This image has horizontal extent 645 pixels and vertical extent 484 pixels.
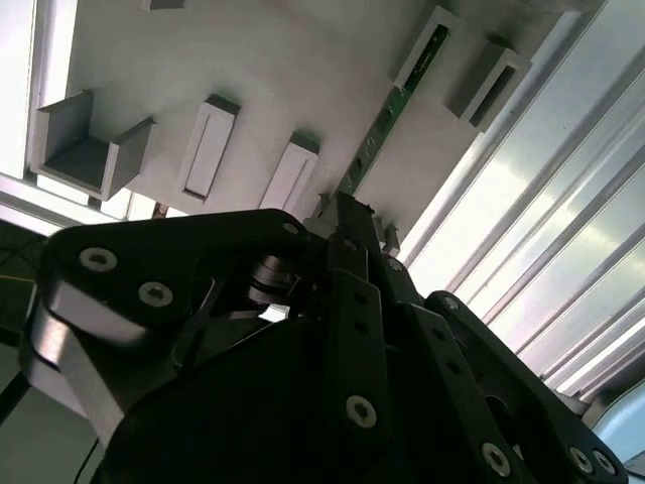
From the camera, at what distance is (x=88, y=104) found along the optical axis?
0.685 ft

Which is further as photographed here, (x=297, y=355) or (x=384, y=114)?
(x=384, y=114)

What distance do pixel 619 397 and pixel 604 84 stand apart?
0.23 metres

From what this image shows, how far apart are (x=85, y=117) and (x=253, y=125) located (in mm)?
90

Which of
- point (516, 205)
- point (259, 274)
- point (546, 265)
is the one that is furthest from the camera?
point (546, 265)

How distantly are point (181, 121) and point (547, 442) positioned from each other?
0.688 ft

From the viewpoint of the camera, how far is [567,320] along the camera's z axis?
11.37 inches

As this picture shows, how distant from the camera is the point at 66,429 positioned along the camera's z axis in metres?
1.42

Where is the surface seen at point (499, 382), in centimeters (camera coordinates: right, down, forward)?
(4.6, 3.7, 10.3)

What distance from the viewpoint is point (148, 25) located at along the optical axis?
0.19 m

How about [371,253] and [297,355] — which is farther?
[371,253]

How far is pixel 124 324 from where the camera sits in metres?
0.07

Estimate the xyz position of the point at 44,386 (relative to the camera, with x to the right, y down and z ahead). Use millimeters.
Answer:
(-57, 31, 82)

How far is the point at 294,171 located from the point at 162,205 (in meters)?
0.10

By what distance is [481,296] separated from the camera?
0.922ft

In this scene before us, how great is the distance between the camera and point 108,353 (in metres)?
0.07

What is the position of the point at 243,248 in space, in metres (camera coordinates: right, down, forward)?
(-0.020, 0.002, 0.101)

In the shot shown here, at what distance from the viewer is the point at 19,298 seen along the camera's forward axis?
138.2 centimetres

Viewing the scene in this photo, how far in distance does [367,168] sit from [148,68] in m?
0.12

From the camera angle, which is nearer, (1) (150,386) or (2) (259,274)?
(1) (150,386)

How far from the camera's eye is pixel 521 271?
269mm

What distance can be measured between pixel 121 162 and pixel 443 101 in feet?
0.54

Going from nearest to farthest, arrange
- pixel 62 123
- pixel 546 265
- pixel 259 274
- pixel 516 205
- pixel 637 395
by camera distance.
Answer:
pixel 259 274, pixel 62 123, pixel 516 205, pixel 546 265, pixel 637 395
